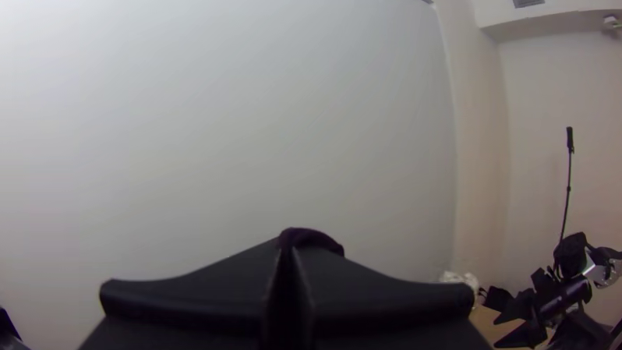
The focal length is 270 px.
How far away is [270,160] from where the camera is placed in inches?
25.53

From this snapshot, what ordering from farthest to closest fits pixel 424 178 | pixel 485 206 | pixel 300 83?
pixel 485 206 → pixel 424 178 → pixel 300 83

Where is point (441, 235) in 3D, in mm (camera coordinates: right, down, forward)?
(593, 268, 1093)

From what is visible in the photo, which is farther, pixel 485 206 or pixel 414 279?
pixel 485 206

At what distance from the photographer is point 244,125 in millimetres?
609

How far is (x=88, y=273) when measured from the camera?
0.422 meters

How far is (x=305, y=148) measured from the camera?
2.293ft

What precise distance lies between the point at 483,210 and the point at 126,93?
5.680 feet

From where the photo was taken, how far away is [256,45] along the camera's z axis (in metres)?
0.611

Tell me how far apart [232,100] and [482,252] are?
5.501 ft

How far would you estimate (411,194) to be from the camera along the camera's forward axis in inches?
37.31

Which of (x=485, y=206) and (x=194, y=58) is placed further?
(x=485, y=206)

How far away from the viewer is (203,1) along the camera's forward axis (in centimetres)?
53.0

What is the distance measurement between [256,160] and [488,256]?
1.730 m

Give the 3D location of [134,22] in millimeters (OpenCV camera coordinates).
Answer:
(-398, -356, 448)

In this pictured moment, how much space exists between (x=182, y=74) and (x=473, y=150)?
4.434 ft

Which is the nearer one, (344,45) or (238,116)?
(238,116)

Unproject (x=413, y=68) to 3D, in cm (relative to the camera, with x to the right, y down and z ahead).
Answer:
(40.6, -40.7, 93.6)

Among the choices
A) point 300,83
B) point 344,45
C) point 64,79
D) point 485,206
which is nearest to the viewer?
point 64,79

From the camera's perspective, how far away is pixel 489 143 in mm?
1362

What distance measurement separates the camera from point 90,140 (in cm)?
42.4

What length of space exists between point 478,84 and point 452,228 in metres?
0.838

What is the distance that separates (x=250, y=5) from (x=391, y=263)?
37.18 inches
